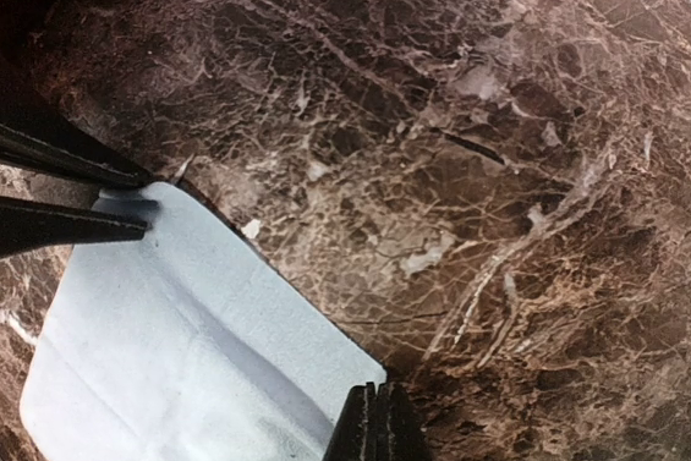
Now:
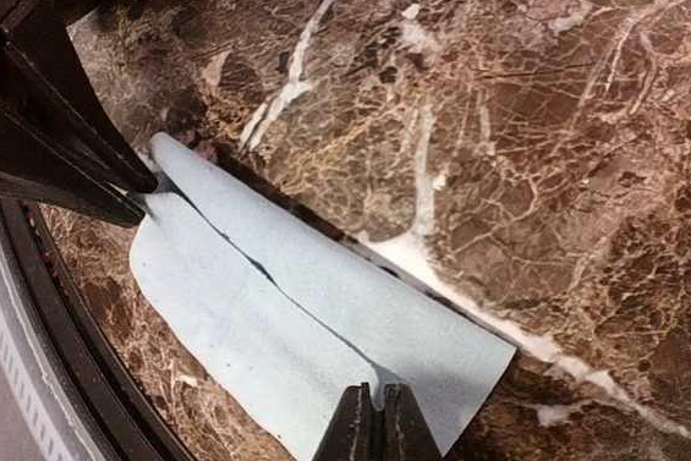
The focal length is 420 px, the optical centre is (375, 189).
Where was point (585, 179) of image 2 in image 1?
[423, 427]
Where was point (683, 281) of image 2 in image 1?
out of view
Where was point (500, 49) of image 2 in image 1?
[344, 291]
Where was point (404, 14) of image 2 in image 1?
[244, 230]
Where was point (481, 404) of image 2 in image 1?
out of view
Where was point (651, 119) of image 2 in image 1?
[499, 371]
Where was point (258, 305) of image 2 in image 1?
out of view
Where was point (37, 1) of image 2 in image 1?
moved
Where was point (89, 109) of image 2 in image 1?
moved
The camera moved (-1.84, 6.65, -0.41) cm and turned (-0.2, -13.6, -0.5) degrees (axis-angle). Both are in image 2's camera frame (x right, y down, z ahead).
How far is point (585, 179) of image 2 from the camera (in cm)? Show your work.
Match in image 1: (423, 427)
Lens distortion: too large to triangulate
Depth ≈ 9.8 cm
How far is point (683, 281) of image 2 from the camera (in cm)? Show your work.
Match in image 1: out of view, so can't triangulate
Depth ≈ 8.5 cm
